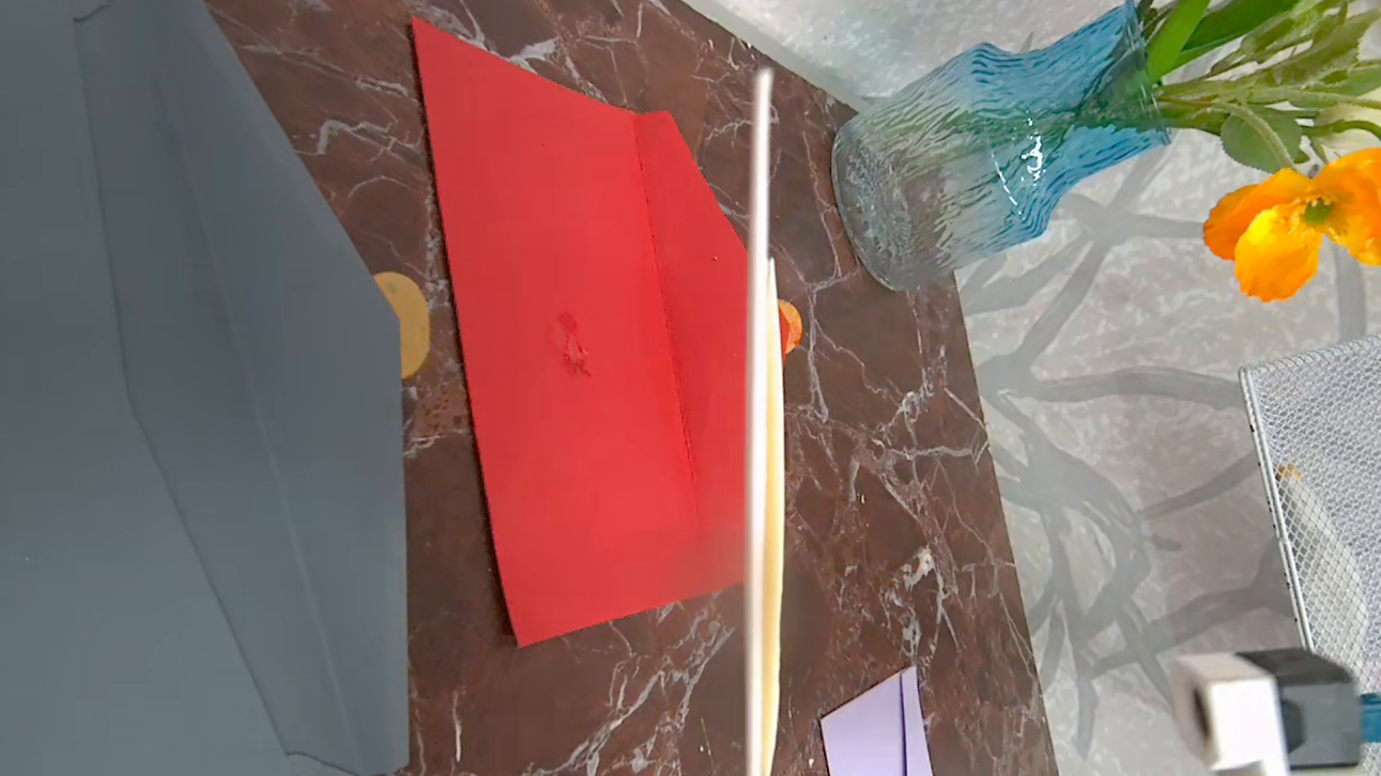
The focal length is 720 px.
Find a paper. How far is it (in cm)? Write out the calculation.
Position in the image: (593, 244)
Edge pixels: (569, 92), (652, 607)
Size in the image = √((652 − 569)² + (607 − 92)²) = 522 px
Actual size ≈ 21.8 cm
Depth = focal length × actual size ÷ size in the image = 720 × 21.8 ÷ 522 = 30.1 cm
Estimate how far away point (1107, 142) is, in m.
0.45
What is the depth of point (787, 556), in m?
0.39
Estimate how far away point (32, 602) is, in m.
0.16
